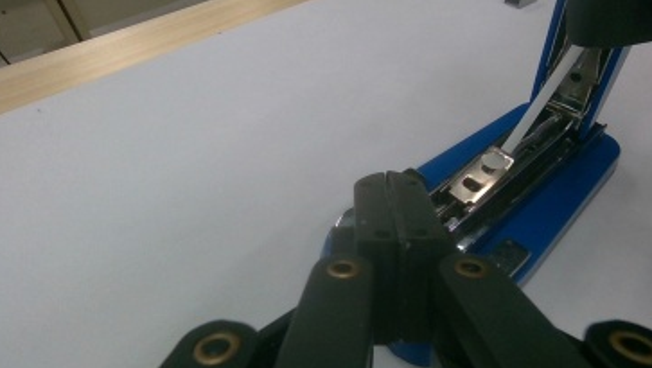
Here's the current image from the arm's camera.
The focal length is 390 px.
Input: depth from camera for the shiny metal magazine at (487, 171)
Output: Depth: 12.5 centimetres.
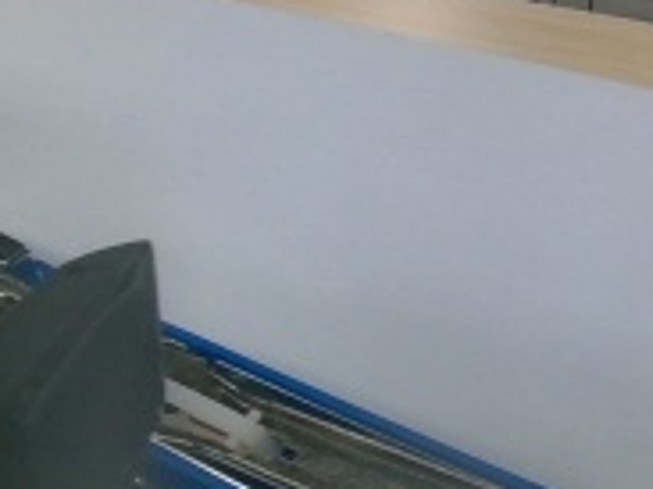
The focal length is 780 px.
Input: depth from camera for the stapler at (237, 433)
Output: Depth: 13.3 centimetres.
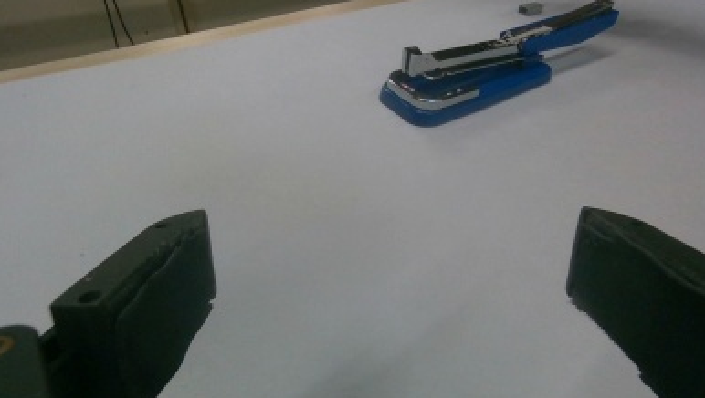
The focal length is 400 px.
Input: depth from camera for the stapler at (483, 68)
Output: Depth: 28.0 centimetres.
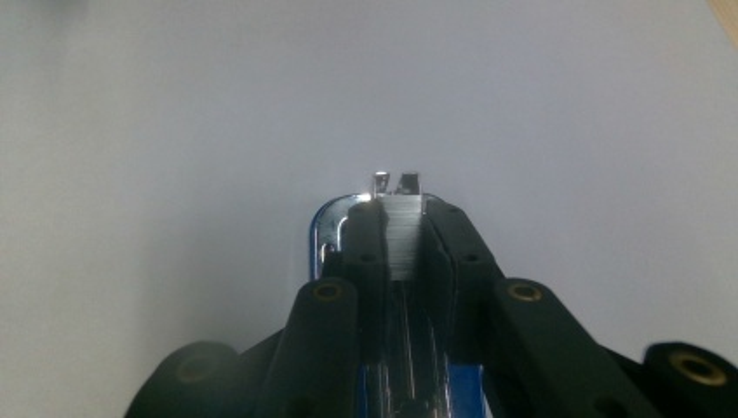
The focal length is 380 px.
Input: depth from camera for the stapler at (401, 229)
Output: Depth: 10.0 centimetres.
